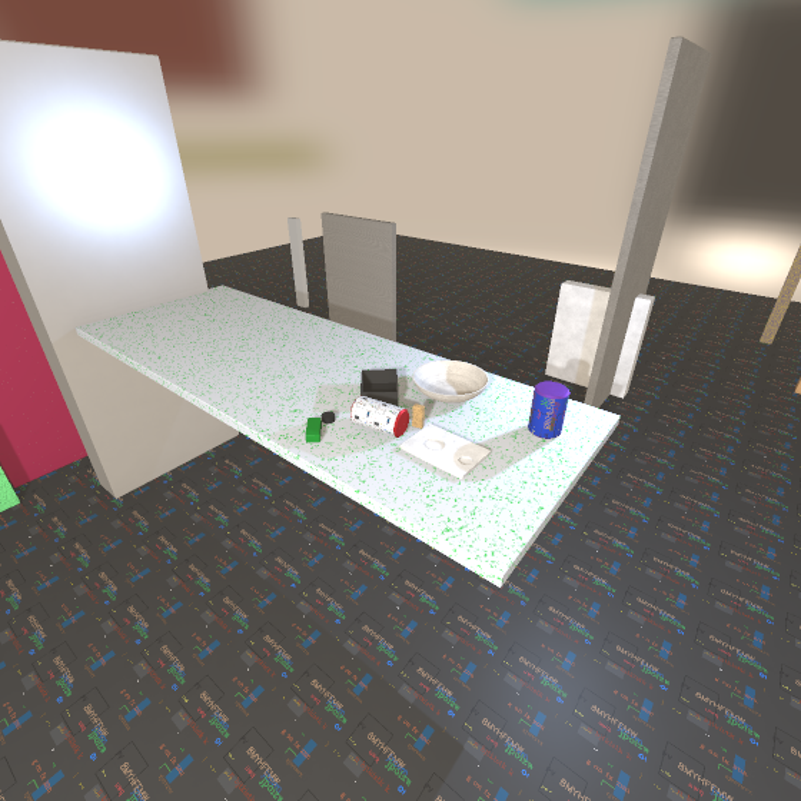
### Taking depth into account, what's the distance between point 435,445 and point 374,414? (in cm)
about 15.1cm

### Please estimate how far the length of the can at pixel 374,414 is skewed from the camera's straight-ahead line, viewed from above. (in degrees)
about 60°

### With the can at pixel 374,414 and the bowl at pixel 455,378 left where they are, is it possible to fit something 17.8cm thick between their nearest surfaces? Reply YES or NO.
NO

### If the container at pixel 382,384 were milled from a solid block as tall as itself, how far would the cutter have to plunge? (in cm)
about 4.0cm

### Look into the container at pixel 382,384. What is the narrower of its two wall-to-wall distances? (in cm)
about 8.8cm

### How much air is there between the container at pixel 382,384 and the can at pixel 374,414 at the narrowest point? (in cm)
about 3.4cm

